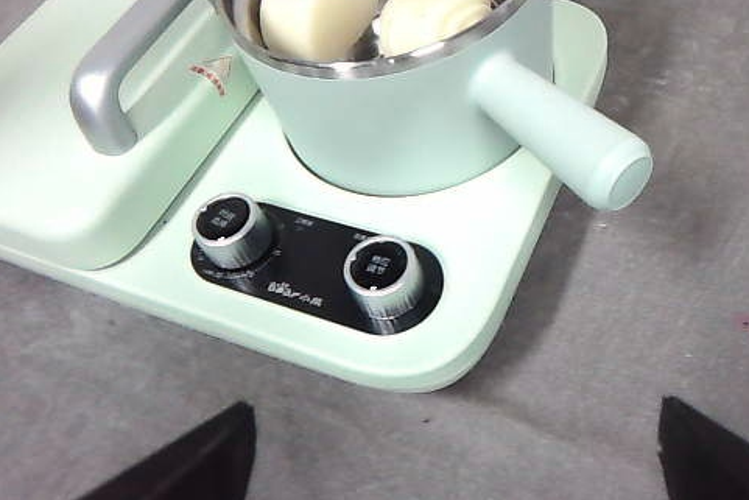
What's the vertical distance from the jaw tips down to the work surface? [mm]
~205 mm
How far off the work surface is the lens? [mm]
~323 mm
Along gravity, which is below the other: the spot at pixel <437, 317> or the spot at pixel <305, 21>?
the spot at pixel <437, 317>
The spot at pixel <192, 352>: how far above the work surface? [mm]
~0 mm
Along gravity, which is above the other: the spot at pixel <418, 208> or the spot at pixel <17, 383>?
the spot at pixel <418, 208>
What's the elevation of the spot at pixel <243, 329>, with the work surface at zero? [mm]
~53 mm
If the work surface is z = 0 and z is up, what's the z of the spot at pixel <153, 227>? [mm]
~56 mm
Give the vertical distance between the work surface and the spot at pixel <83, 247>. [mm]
~73 mm
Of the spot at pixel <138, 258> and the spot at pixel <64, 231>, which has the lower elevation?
the spot at pixel <138, 258>
